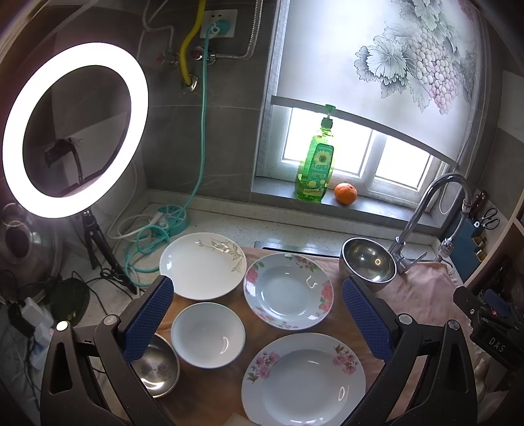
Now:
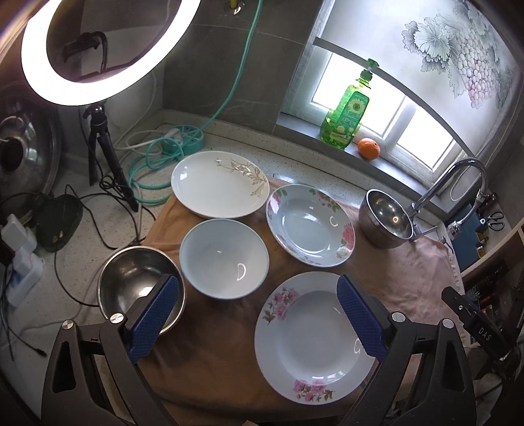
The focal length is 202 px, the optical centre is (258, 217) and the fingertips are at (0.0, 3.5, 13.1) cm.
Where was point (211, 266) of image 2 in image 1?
[200, 341]
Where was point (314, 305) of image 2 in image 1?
[295, 363]
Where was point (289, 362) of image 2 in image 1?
[276, 411]
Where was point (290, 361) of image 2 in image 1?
[278, 411]
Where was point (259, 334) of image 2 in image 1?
[245, 392]
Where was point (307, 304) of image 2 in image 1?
[288, 363]
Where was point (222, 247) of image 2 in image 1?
[206, 325]
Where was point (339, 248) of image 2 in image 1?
[318, 307]
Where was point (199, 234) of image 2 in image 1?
[186, 317]
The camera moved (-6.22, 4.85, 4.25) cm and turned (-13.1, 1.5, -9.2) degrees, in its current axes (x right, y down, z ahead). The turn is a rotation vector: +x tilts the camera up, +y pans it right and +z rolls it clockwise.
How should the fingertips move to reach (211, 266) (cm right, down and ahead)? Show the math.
In image 1: (200, 341)
Lens distortion: too large to triangulate
Estimated depth ≈ 26.1 cm
Right of the camera ≈ -6.2 cm
Down from the camera ≈ 6.5 cm
Offset = (right, down, depth) - fingertips = (-6.2, 6.5, 26.1) - (0.0, 3.5, 13.1) = (-6.2, 3.0, 13.0) cm
Between the fingers? no
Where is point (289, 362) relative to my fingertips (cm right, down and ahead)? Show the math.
In image 1: (276, 411)
Lens distortion: too large to triangulate
Estimated depth ≈ 21.0 cm
Right of the camera ≈ 4.1 cm
Down from the camera ≈ 18.7 cm
Offset = (right, down, depth) - fingertips = (4.1, 18.7, 21.0) - (0.0, 3.5, 13.1) = (4.1, 15.2, 7.9) cm
Between the fingers? no
